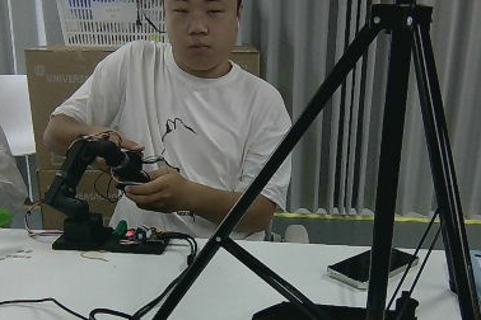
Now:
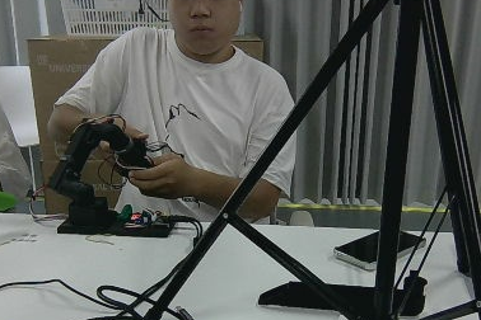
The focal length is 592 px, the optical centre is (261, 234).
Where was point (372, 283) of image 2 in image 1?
[364, 304]
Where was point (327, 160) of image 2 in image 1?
[324, 170]
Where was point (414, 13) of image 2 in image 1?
[403, 45]
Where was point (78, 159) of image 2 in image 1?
[73, 175]
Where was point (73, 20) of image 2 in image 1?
[70, 31]
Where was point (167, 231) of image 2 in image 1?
[161, 248]
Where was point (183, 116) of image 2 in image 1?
[180, 130]
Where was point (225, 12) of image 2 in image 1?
[223, 29]
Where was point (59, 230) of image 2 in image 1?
[54, 246]
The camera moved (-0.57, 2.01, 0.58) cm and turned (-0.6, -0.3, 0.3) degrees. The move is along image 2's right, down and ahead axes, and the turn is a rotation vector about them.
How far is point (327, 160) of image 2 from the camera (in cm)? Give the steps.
Match in image 1: (324, 170)
Lens distortion: small
With the camera's turn undone = (324, 170) rotated by (0.6, 0.3, -0.3) degrees = (327, 163)
Disparity in y = 163 - 160 = 3 px, too small to triangulate
Depth ≈ 335.0 cm
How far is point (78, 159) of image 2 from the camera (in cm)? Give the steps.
Match in image 1: (73, 175)
Lens distortion: small
With the camera's turn undone = (73, 175) rotated by (0.6, 0.3, -0.3) degrees = (76, 170)
Disparity in y = 170 - 159 = 11 px
Pixels from centre = 170 - 234 = -64 px
Depth = (focal length × move down - pixels from centre × move ahead) / disparity = (592 × 2.01 - (-64) × 0.58) / 11 = (1189.92 - (-37.12)) / 11 = 1227.04 / 11 = 111.5 cm
